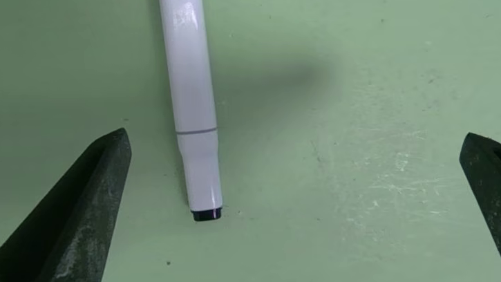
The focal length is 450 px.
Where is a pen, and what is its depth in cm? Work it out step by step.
Pixel: (185, 61)
Edges: (167, 65), (209, 60)
Size in pixels = √((209 - 167)² + (65 - 60)²) = 42 px
Actual size ≈ 1.6 cm
Depth = focal length · actual size / size in pixels = 450 · 1.6 / 42 = 17.1 cm
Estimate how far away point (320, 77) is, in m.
0.18
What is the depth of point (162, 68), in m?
0.18
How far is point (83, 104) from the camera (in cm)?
17.8
